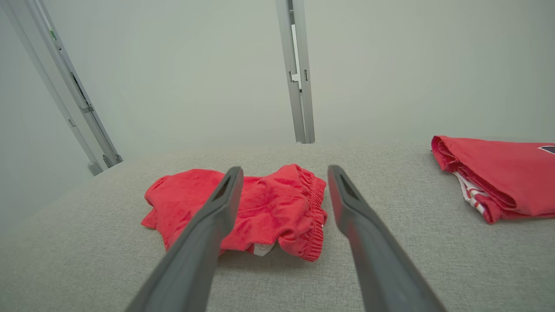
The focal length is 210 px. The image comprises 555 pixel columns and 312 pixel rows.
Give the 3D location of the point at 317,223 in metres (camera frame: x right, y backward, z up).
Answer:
(0.042, -0.226, -0.072)

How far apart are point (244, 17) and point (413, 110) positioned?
62.1cm

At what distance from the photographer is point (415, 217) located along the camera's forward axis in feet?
0.828

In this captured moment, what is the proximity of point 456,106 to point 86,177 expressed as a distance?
1.565 m

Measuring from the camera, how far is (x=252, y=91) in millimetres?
800

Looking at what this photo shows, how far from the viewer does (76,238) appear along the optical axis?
333mm

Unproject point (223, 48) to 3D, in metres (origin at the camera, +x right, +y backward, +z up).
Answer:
(-0.187, -0.752, 0.377)

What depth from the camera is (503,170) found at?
0.861 feet

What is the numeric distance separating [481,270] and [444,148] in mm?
200

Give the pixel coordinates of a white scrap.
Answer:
[260,248]

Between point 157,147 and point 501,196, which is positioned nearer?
point 501,196

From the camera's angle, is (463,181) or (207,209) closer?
(207,209)

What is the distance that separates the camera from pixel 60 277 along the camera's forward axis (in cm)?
27.3

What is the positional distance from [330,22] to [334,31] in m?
0.029

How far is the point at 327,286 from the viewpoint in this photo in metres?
0.204

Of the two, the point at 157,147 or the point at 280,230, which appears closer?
the point at 280,230

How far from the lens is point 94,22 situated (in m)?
0.827

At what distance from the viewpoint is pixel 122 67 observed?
0.892 metres
